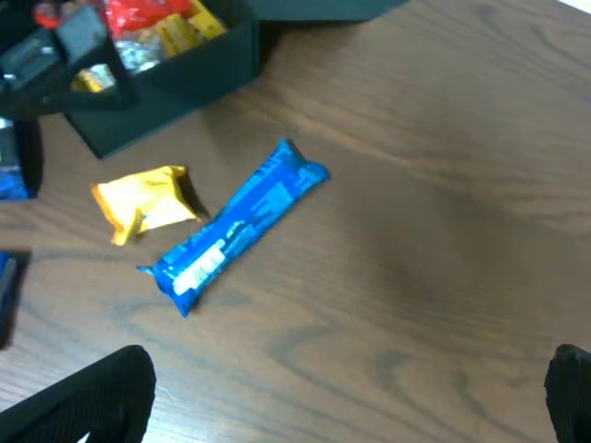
sideways move needed to align with the small yellow packet at pixel (140, 201)? Give it in m. Leave out the unit. Count right as positive.
=> -0.179
How far must the arm move sideways so the gripper is aligned with the blue packet at pixel (188, 267)? Give it in m. Leave out the unit. Positive means right.
=> -0.127
Going 0.44 meters along the direction the fingers point: short of the blue packet at pixel (188, 267) still? Write 1 for yes and 0 for no.
=> 0
Robot, how far forward along the tool axis is the small yellow packet at pixel (140, 201) from your fingertips? Give it in m. Leave out the unit.
=> 0.260
